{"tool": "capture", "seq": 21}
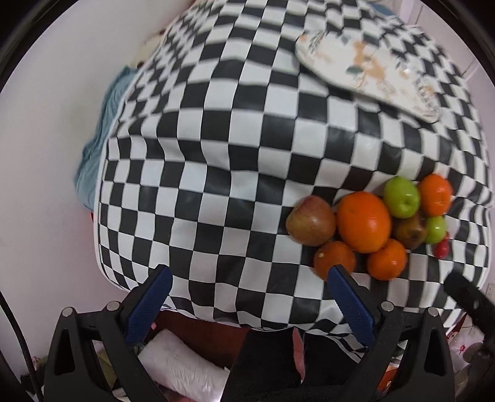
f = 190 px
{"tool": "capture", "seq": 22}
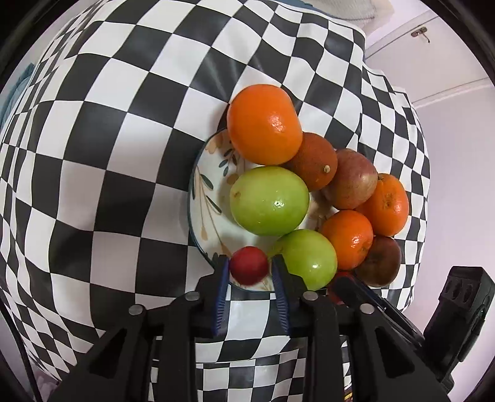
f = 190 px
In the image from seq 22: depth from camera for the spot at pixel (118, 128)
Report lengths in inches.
approximately 4.0 inches
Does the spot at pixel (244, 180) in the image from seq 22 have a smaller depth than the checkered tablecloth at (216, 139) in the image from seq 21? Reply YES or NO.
YES
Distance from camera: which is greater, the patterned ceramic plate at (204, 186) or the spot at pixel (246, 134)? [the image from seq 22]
the patterned ceramic plate at (204, 186)
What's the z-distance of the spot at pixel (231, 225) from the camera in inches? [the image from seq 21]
approximately 11.8 inches
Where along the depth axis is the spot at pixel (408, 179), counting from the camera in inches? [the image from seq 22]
approximately 9.7 inches
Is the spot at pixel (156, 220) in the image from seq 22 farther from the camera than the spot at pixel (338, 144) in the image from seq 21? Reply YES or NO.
NO
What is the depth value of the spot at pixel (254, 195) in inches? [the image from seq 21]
approximately 11.3 inches
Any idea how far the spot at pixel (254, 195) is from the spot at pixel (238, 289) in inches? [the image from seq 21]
approximately 6.0 inches
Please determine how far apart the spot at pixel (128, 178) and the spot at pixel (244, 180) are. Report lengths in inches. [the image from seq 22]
approximately 3.2 inches
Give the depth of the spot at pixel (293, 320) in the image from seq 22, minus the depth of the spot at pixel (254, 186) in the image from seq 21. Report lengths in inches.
-8.5 inches
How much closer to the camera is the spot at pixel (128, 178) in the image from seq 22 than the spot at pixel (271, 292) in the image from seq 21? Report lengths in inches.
6.2 inches
